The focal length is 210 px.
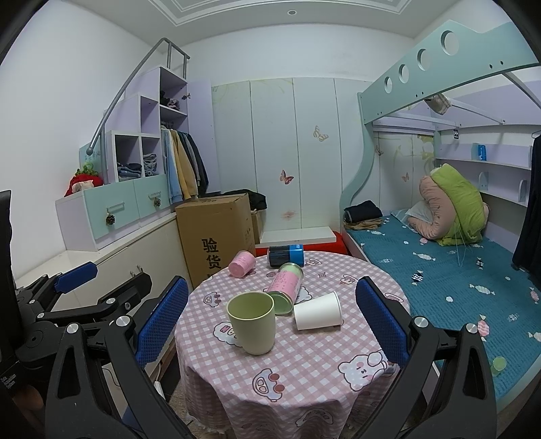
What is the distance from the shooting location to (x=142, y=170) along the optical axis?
111.0cm

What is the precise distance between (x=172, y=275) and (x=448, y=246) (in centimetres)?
191.1

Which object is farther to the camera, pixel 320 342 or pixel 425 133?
pixel 425 133

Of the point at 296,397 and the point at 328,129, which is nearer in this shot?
the point at 296,397

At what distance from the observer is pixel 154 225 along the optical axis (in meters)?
1.147

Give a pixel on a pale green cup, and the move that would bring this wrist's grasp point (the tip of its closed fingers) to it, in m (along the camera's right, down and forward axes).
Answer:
(252, 322), offset (-0.028, 0.118, 0.159)

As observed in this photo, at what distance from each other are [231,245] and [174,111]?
1227 millimetres

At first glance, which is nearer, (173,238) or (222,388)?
(222,388)

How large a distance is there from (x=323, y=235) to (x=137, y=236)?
1.397m

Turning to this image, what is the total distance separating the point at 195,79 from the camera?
166.3 centimetres

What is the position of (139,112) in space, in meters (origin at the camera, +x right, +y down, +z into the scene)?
(-0.841, -0.691, 1.017)

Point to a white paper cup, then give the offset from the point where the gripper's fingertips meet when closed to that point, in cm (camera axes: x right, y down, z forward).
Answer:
[318, 311], offset (8.9, 13.5, 22.9)

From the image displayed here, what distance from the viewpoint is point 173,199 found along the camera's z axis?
1.387 m

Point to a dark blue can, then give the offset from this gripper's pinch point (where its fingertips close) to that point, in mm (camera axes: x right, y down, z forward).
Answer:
(286, 255), offset (48, 71, 499)

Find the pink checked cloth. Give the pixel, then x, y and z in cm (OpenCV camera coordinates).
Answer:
[304, 364], at (5.8, 24.6, 29.1)

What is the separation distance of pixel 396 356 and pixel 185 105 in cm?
213.5

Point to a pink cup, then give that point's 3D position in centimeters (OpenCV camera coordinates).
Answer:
(241, 263), at (-8.5, 12.9, 60.2)

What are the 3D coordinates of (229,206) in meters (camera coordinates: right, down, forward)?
(-0.241, -0.082, 1.224)

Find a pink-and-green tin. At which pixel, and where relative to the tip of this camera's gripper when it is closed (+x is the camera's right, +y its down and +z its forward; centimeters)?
(286, 287), offset (3.5, 10.9, 30.5)

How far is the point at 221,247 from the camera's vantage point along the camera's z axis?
1.309 meters

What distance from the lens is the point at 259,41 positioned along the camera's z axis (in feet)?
4.985

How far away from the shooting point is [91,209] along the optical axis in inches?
27.69

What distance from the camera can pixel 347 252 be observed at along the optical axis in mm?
1644
